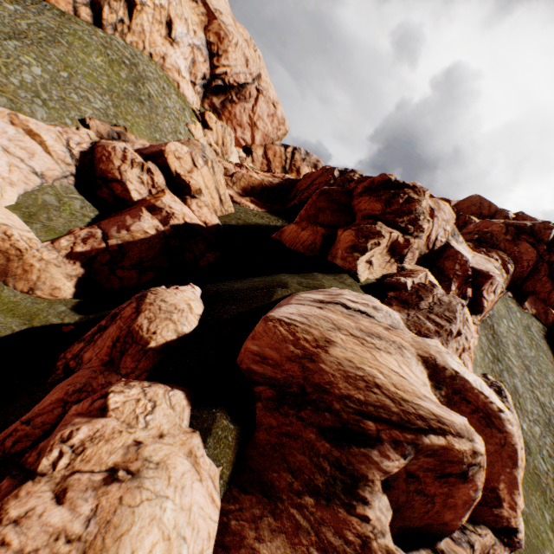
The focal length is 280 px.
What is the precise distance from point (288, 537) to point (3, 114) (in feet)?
94.7

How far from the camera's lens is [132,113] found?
3319cm

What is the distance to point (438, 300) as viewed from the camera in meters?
13.6

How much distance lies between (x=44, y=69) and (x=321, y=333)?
3581 cm

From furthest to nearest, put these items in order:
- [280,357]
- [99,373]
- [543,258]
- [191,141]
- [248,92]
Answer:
[248,92] → [543,258] → [191,141] → [99,373] → [280,357]

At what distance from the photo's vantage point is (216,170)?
30.8m

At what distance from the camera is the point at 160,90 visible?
41000 millimetres

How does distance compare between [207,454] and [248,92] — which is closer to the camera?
[207,454]

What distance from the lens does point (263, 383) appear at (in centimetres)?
624

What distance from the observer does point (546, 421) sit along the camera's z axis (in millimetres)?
29578

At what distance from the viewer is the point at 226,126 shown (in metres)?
55.8

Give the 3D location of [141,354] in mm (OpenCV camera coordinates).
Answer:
(-3758, 2149, 7684)

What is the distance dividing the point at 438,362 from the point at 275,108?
74.3 m

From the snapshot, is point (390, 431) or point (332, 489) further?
point (390, 431)

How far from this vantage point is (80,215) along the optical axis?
20.7m

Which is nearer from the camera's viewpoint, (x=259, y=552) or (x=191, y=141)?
(x=259, y=552)

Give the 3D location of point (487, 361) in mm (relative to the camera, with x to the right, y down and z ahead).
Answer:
(21580, 8641, 28359)

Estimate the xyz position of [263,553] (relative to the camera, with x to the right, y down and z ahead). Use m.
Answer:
(-0.19, 3.93, 3.94)

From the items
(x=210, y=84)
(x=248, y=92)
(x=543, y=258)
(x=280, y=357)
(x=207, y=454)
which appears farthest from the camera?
(x=248, y=92)

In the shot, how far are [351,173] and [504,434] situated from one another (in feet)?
133

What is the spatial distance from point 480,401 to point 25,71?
3800 cm

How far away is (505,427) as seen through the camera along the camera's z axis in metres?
6.94

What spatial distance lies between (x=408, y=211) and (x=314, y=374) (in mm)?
15476
